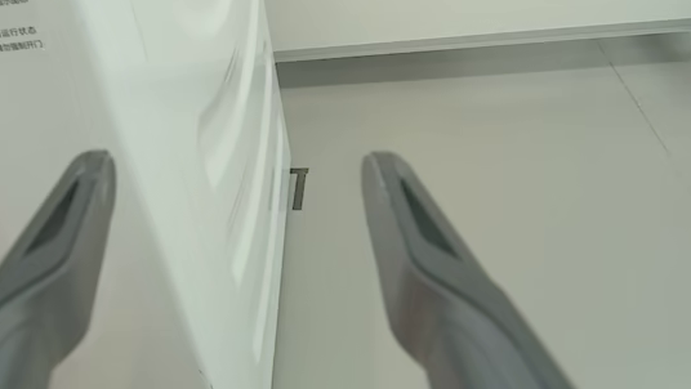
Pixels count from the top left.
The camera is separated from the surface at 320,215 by 69.8 cm.
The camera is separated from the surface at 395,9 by 79.8 cm.
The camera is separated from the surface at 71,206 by 8.3 cm.
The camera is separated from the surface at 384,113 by 83.0 cm.
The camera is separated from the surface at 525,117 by 80.3 cm.
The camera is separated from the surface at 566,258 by 63.3 cm.
